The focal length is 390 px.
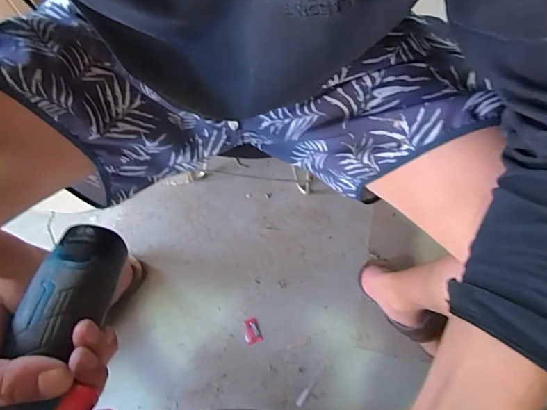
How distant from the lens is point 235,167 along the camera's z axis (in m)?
0.907

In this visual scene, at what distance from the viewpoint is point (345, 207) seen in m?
0.878

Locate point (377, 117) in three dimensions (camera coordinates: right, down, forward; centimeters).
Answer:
(10.0, -8.4, 38.0)

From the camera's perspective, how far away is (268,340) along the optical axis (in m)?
0.777

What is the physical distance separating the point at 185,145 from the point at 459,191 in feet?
1.033

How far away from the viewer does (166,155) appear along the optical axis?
0.488m

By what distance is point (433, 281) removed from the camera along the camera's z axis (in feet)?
1.618

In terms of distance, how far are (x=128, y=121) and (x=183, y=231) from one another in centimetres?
45.0

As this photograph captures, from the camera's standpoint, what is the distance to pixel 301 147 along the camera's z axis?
48.9 centimetres

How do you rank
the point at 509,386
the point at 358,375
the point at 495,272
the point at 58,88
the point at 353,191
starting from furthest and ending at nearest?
the point at 358,375
the point at 353,191
the point at 58,88
the point at 495,272
the point at 509,386

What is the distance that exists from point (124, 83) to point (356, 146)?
10.47 inches

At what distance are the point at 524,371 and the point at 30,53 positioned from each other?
47.0cm

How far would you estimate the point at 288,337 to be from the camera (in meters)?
0.776

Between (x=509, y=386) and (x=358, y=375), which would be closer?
(x=509, y=386)

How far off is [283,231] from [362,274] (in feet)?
0.628

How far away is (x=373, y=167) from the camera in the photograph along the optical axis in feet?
1.337

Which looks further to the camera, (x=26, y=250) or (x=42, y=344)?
(x=26, y=250)

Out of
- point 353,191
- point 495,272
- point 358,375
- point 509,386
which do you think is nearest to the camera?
point 509,386

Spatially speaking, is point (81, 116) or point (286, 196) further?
point (286, 196)

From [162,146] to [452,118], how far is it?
1.033ft

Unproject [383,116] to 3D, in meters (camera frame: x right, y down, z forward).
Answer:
(0.104, -0.084, 0.376)

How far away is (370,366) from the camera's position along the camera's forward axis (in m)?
0.749

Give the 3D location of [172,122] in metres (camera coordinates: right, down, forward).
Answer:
(-0.125, -0.101, 0.480)
